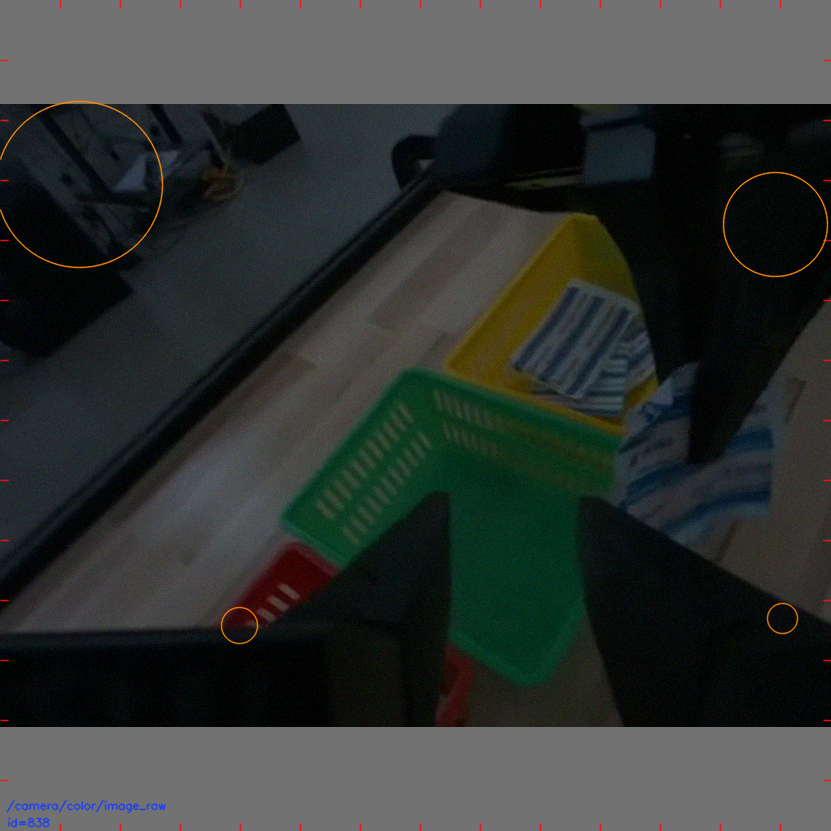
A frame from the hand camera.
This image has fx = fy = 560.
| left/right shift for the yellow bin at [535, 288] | right 3 cm |
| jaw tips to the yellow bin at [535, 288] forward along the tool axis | 27 cm |
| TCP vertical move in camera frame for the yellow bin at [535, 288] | up |
